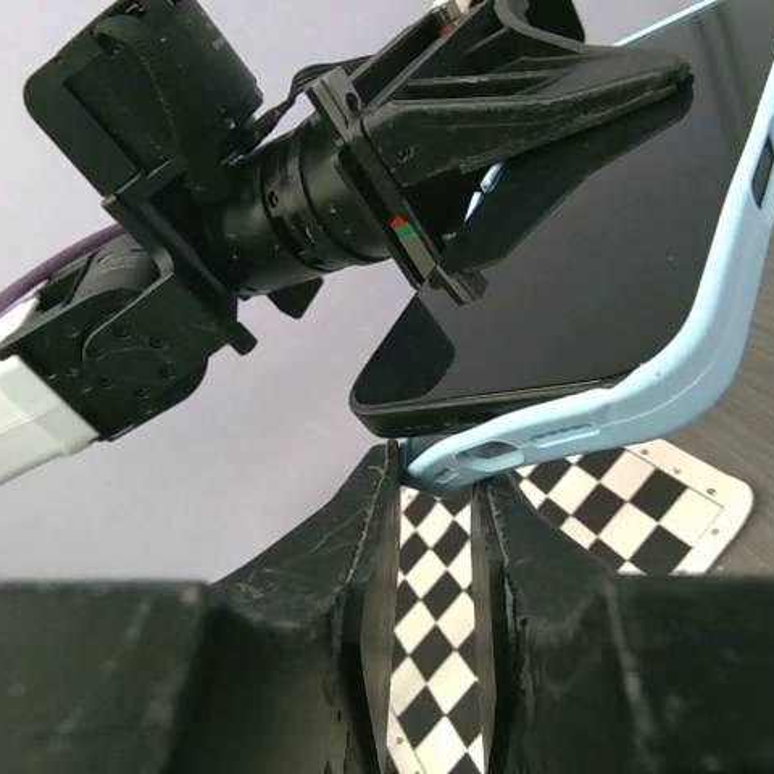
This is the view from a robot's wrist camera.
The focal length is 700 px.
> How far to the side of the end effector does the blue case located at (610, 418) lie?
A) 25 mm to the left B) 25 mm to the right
B
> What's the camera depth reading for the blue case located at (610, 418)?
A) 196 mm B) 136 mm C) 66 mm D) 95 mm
D
